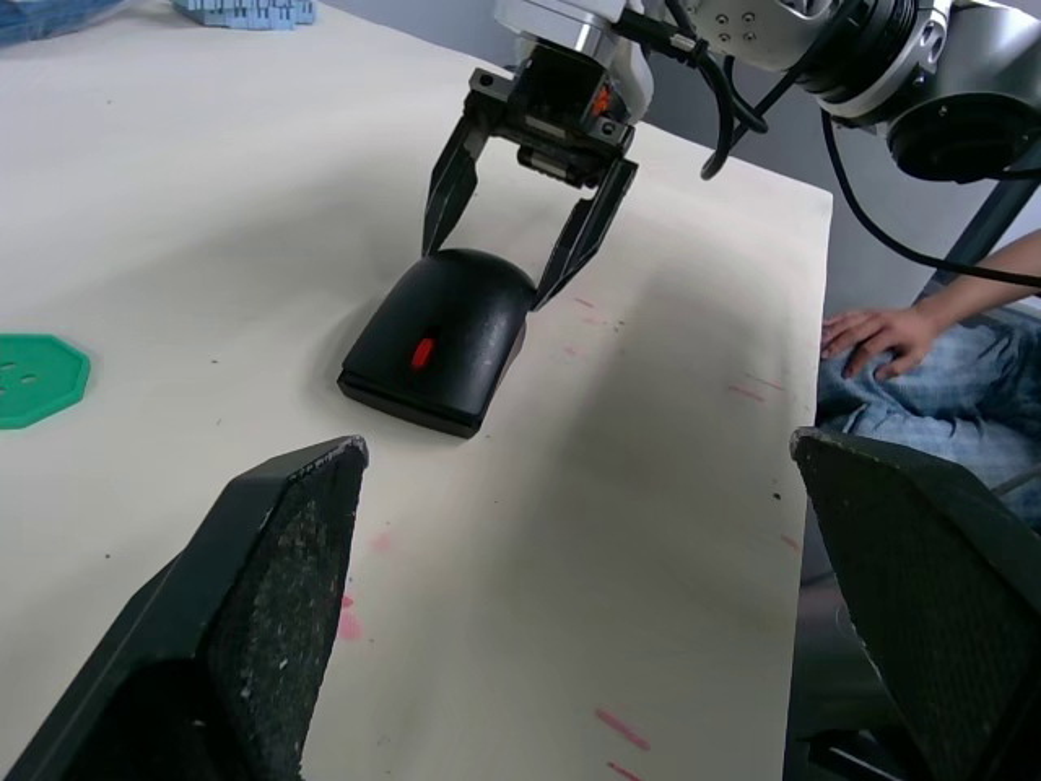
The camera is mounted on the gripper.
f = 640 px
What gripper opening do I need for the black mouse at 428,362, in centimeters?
6.0 centimeters.
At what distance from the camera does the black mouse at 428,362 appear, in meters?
0.253 meters.
